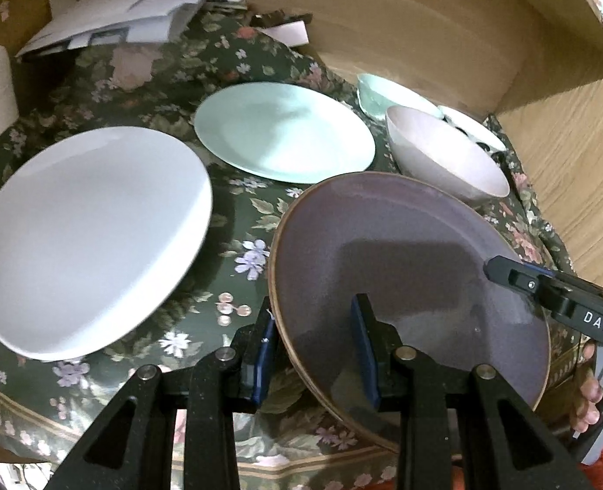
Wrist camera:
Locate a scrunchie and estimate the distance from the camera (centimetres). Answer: I can't spot any scrunchie.
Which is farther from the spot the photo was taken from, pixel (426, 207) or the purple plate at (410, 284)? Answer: Pixel (426, 207)
